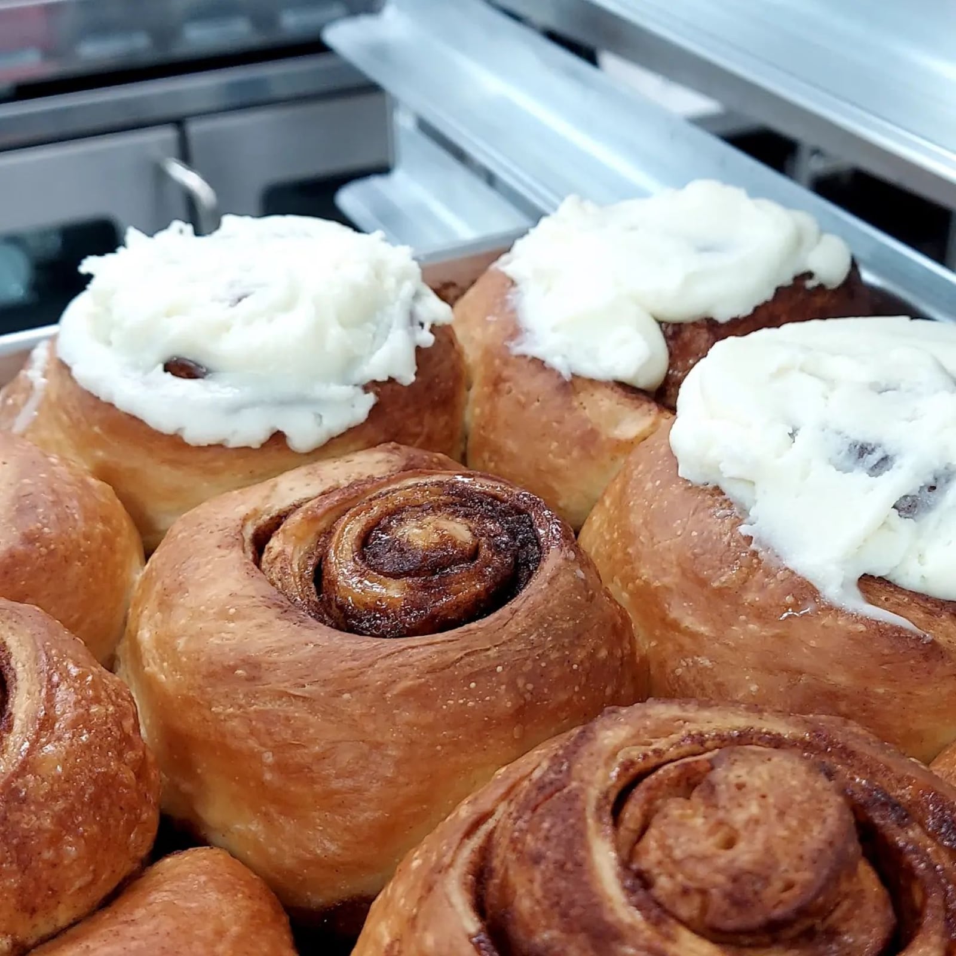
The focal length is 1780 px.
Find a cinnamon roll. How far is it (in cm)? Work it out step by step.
Location: (361, 659)
Opposite edges: (154, 750), (590, 563)
Apparent size = sqrt((590 - 154)^2 + (750 - 563)^2) = 474 px
Physical size ≈ 9.3 cm
Depth = focal length * physical size / apparent size = 1780 * 9.3 / 474 = 34.9 cm
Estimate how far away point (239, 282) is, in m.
0.423
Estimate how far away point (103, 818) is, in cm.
32.9
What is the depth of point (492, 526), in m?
0.366
